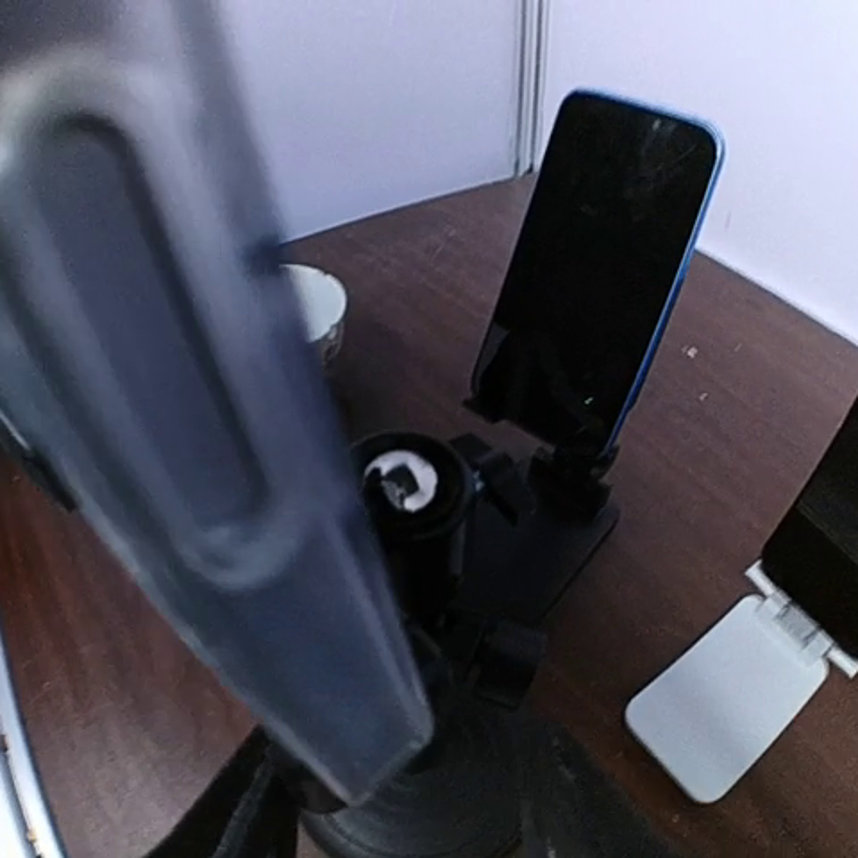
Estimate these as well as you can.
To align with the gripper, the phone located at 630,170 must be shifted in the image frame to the left.
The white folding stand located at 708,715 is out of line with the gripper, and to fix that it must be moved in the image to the left.
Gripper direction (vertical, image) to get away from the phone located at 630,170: down.
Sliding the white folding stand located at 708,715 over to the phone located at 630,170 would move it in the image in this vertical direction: up.
